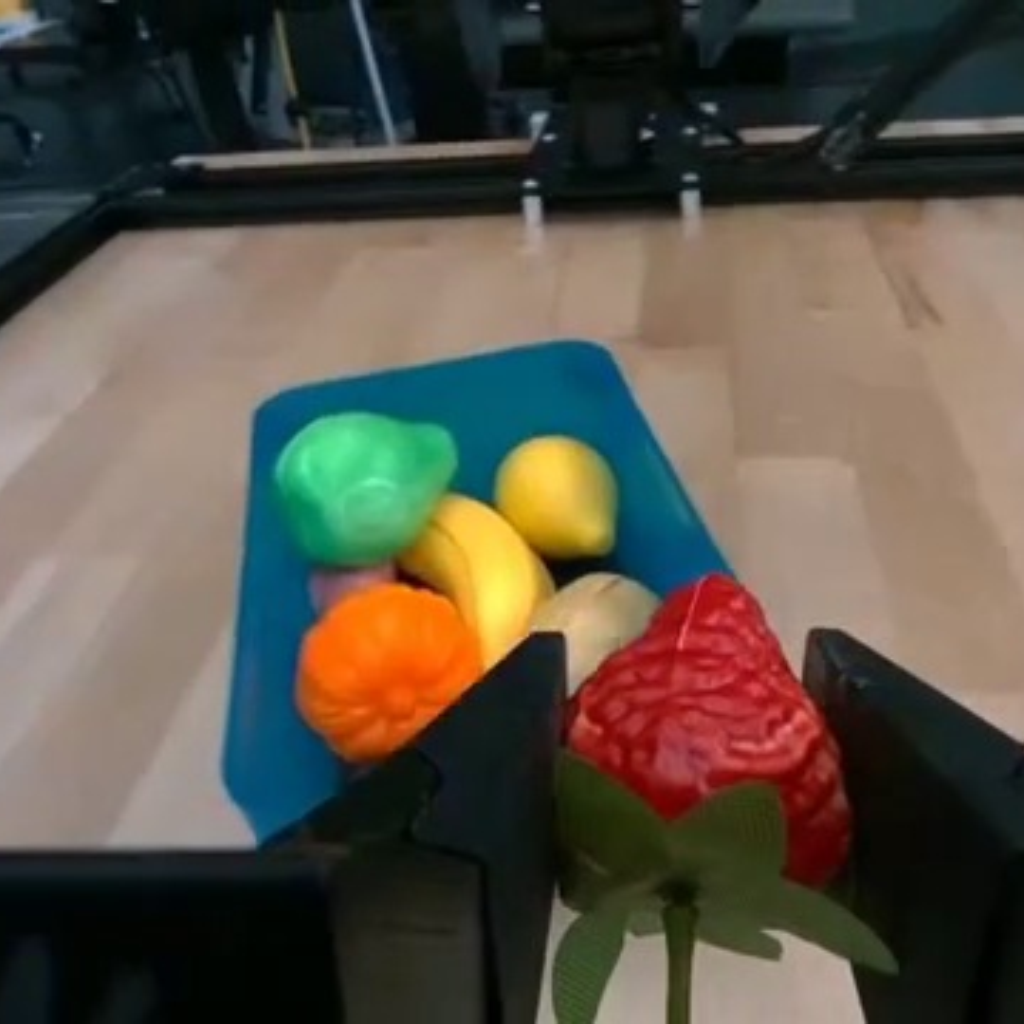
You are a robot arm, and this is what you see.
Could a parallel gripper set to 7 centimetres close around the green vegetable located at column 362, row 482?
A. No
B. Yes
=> B
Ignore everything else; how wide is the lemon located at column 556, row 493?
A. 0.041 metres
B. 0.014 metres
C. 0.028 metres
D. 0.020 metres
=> A
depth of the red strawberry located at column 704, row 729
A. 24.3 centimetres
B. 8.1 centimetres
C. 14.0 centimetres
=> B
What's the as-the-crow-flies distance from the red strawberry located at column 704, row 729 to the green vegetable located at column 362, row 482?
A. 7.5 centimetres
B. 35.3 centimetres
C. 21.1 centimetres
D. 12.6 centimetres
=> C
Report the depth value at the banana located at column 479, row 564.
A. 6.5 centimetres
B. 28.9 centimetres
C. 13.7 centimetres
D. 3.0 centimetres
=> B
